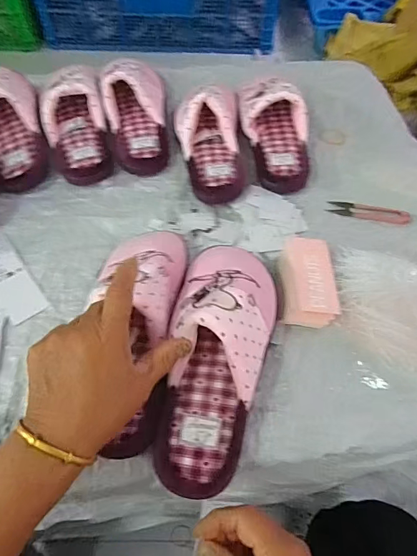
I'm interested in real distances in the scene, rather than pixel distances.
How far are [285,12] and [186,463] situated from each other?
1.956 meters

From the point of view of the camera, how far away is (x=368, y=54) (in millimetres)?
1153

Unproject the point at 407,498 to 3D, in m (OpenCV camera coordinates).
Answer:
(0.300, 0.333, 0.595)

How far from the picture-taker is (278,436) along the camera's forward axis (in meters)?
0.370

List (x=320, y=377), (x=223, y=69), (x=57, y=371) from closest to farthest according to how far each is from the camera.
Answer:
(x=57, y=371) → (x=320, y=377) → (x=223, y=69)

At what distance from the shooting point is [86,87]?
561 millimetres

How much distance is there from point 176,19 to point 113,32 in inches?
10.53

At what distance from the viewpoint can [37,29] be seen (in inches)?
64.23

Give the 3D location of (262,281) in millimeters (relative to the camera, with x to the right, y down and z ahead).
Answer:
(55, 4, 402)

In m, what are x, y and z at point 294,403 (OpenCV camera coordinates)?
(0.084, 0.122, 0.385)

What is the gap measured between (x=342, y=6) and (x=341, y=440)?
70.15 inches

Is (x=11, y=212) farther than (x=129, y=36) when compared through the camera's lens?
No

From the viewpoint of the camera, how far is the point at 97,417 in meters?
0.282

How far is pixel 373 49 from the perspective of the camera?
1.140 metres

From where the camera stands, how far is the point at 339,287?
444 mm

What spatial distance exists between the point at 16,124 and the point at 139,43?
1.277 meters

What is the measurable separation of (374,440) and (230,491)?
16.1cm

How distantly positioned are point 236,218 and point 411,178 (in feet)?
0.839

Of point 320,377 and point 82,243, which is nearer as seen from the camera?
point 320,377

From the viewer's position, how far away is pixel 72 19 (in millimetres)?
1612

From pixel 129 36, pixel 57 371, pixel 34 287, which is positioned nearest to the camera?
pixel 57 371

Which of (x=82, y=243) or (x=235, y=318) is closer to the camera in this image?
(x=235, y=318)

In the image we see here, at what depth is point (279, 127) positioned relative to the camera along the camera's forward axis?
0.584m
